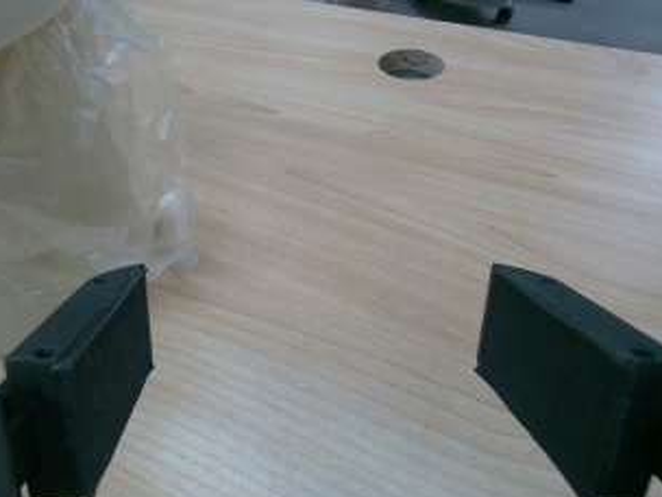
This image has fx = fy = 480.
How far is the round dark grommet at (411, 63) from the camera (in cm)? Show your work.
True size ≈ 4.9 cm
Edge pixels: (377, 63), (443, 63)
Size in the image = 443 − 377 = 66 px
Distance from the camera = focal length × true size ÷ size in the image = 480 × 4.9 ÷ 66 = 35.6 cm
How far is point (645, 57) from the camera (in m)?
0.347
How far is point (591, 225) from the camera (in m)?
0.241
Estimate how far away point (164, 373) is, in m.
0.199
